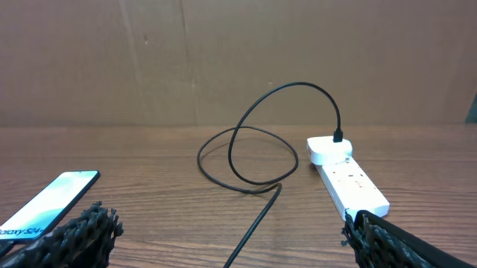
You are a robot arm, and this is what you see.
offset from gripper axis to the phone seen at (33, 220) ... Left 29.4 cm, down 18.8 cm
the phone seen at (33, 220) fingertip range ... 39.6 cm
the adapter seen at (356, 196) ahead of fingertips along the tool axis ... 19.7 cm
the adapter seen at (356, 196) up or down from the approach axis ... Down
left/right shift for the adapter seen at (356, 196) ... Right 16.6 cm
